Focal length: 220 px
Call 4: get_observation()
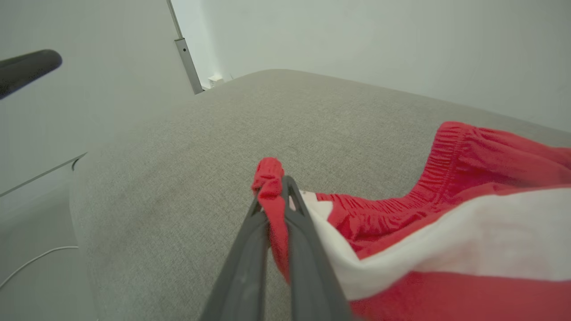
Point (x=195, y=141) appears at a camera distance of 30.8 cm.
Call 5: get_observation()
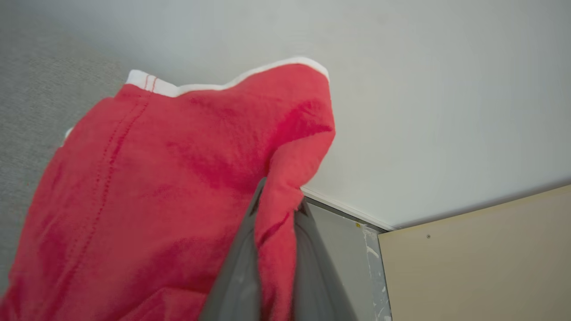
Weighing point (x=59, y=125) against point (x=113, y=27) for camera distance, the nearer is point (x=59, y=125).
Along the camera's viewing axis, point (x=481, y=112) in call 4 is 24.6 cm out.
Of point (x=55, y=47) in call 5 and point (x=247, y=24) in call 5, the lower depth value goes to point (x=55, y=47) in call 5.
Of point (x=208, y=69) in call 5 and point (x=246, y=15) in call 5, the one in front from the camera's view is point (x=246, y=15) in call 5.
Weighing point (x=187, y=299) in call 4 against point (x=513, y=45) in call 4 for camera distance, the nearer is point (x=187, y=299) in call 4.
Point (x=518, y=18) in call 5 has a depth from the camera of 25.6 cm.
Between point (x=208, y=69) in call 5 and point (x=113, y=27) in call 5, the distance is 14.5 cm.
